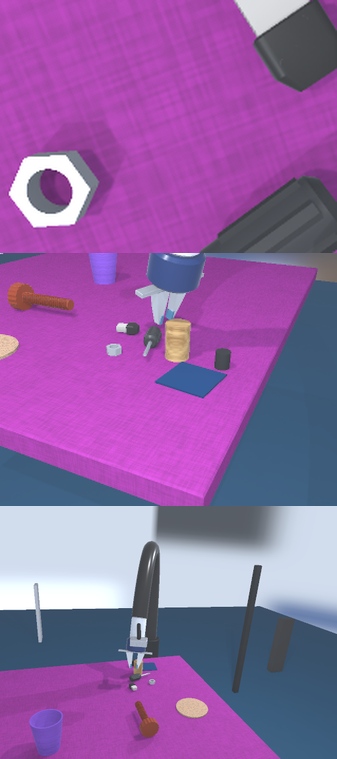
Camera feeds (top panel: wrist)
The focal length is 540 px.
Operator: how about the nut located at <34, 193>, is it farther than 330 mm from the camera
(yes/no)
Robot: no
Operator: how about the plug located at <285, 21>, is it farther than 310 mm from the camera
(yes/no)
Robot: no
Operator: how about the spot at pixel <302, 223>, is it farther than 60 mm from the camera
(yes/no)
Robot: yes
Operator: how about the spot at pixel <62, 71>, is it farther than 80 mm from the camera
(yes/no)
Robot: yes
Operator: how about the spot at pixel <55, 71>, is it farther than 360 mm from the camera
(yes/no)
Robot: no
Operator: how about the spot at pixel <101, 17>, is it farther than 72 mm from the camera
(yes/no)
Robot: yes
